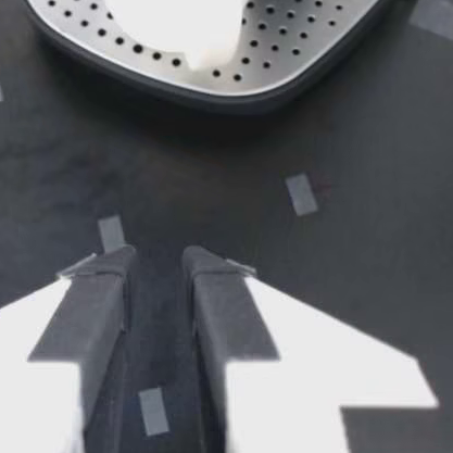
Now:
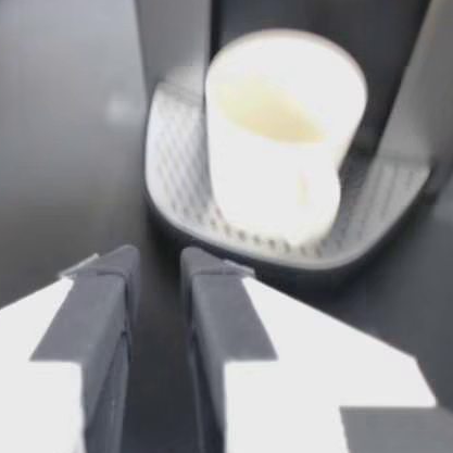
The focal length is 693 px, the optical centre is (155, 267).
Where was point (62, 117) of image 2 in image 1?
out of view
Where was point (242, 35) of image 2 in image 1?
out of view
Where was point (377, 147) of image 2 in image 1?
out of view
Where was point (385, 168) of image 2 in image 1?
out of view
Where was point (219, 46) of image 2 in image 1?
out of view
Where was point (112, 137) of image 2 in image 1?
out of view
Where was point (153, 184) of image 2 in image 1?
out of view
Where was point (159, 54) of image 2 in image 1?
out of view
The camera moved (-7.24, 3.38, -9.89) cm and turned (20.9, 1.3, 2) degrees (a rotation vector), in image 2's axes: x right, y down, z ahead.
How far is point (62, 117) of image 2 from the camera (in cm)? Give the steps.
Same point in image 1: out of view, so can't triangulate
Estimated depth ≈ 52.1 cm
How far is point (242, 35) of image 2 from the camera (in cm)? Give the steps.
Same point in image 1: out of view, so can't triangulate
Estimated depth ≈ 40.7 cm
